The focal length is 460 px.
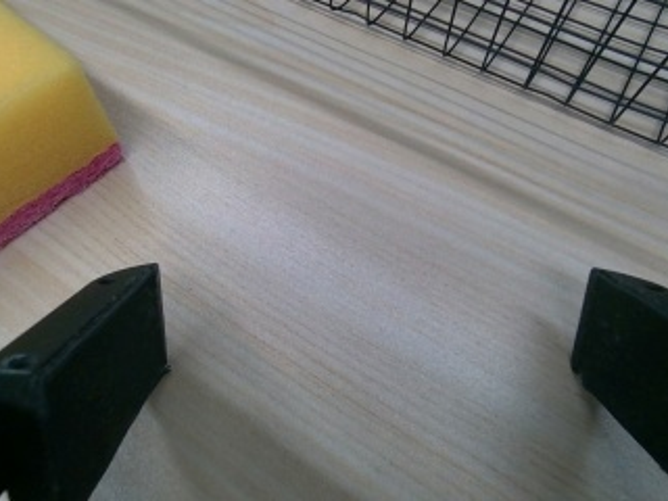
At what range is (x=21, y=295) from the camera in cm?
10.4

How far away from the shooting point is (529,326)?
10.2 centimetres

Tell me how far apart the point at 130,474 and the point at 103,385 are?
0.115 feet

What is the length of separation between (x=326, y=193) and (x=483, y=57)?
7.1 centimetres

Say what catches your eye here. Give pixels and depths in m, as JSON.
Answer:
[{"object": "basket", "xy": [614, 63], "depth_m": 0.141}]

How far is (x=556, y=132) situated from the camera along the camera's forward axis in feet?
0.423

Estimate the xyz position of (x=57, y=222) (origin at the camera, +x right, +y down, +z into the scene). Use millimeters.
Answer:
(-71, -7, 113)

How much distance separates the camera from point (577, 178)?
0.399 feet

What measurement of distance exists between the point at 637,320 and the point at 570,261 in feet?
0.134

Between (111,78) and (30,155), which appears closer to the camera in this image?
(30,155)

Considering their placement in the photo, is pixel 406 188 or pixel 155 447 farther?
pixel 406 188

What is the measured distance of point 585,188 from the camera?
120 millimetres

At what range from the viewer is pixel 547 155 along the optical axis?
125 mm

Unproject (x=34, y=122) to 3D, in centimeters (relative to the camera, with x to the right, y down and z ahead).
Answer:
(-6.5, -2.8, 9.6)

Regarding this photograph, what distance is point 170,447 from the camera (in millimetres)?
89

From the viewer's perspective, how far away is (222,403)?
0.093 metres

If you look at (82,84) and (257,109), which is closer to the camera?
(82,84)
